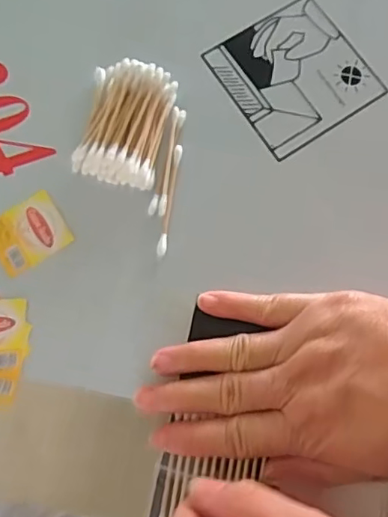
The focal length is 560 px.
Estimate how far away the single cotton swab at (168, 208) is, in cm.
33.9
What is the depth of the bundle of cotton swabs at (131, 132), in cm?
34.8
